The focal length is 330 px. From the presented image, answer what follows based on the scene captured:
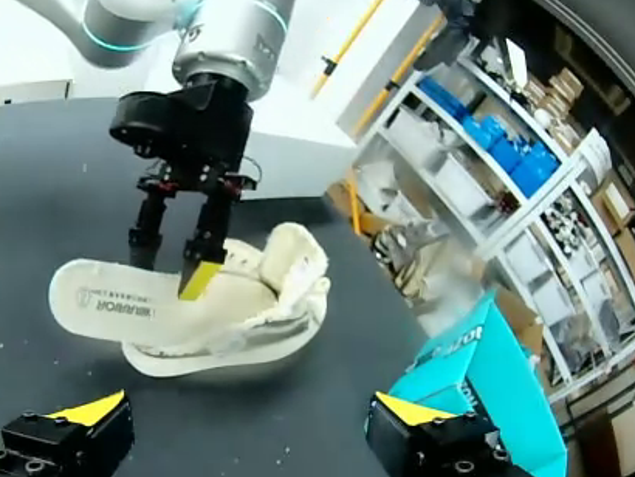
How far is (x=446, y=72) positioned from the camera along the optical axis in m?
2.33

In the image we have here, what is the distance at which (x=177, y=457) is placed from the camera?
233 mm

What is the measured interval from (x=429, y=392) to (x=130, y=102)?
40.7 cm

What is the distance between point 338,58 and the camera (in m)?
1.41

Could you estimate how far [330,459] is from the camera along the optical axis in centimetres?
32.5

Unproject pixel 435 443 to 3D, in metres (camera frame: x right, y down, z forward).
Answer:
(0.033, 0.050, 0.068)

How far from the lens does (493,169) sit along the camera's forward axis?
191.1cm

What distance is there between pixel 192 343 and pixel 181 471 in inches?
5.13

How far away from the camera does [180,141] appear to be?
0.22 m

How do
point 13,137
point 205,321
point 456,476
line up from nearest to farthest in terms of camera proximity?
point 456,476 < point 205,321 < point 13,137

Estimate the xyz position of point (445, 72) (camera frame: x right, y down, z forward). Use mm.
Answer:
(1109, -1394, 2335)

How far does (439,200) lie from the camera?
2.38 meters

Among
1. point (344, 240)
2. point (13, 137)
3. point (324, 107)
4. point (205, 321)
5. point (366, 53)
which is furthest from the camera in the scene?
point (324, 107)

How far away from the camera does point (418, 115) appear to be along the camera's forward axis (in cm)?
249.7

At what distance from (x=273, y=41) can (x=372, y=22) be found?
7.018 feet

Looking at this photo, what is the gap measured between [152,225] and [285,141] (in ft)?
0.93

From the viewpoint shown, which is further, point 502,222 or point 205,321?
point 502,222

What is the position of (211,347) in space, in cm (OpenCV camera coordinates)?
(-10.5, 10.9, 30.3)

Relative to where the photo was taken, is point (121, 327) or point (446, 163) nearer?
point (121, 327)

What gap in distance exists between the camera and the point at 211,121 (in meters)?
0.23

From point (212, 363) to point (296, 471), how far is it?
15.6cm

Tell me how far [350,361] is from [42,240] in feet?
1.47

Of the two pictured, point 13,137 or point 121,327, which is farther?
point 13,137
